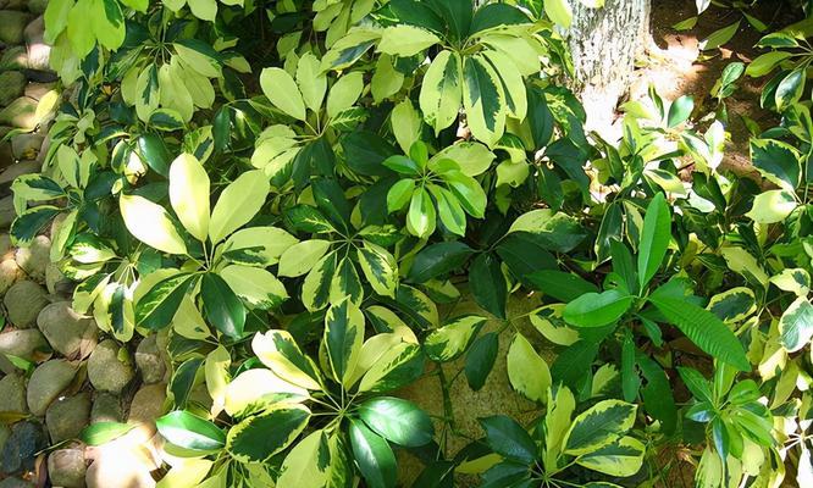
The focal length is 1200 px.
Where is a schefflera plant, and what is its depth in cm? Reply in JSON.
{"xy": [206, 251], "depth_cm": 121.1}
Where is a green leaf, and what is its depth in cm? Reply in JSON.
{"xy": [703, 331], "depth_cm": 106.6}
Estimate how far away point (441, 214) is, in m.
1.163
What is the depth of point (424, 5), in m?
1.166
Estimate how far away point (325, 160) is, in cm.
126.6
